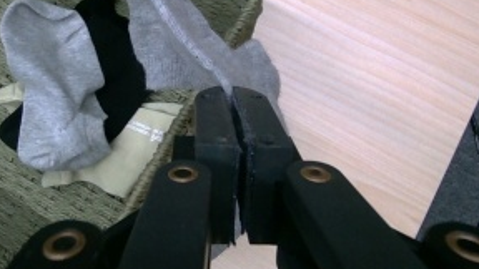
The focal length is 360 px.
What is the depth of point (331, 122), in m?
0.310
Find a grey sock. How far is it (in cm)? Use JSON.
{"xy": [50, 52], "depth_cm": 27.7}
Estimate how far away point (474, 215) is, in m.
0.871
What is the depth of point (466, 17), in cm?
31.8
